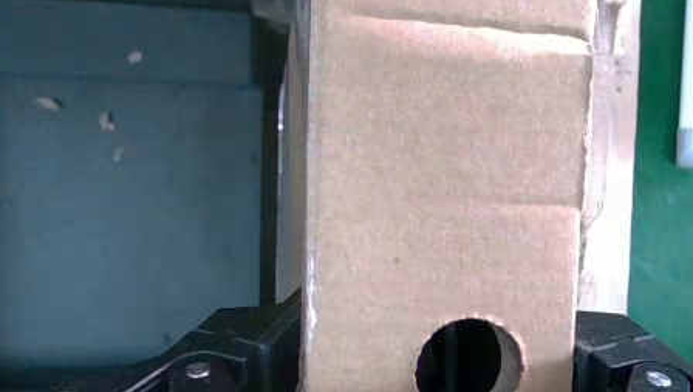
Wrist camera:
1. How far is the cardboard box located at x=443, y=196 from me, looking through this camera?
4.9 in.
2. Find the depth of the point at x=339, y=278.
4.8 in.
3. Please determine how far apart the cardboard box located at x=443, y=196 and the point at x=356, y=112 are.
0.9 in.
4. How far is it from the point at x=373, y=39 over to the point at x=320, y=222?
1.3 in.
5. The point at x=189, y=78 is how far from the point at x=65, y=267?
4.6 in.
6. What distance is the point at x=373, y=39 from the camera at?
4.8 in.
